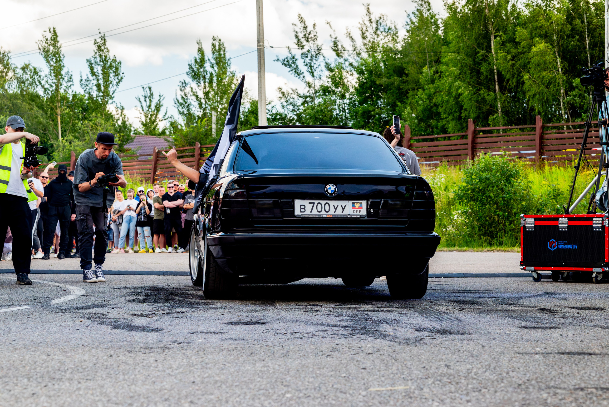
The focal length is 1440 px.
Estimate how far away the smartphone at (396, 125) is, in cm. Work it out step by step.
Opposite edges: (396, 115), (397, 134)
True size across the view ~ 16.2 cm
Size in the image = sqrt((397 - 396)**2 + (134 - 115)**2) = 19 px
Depth = focal length * true size / size in the image = 1440 * 16.2 / 19 = 1227.8 cm
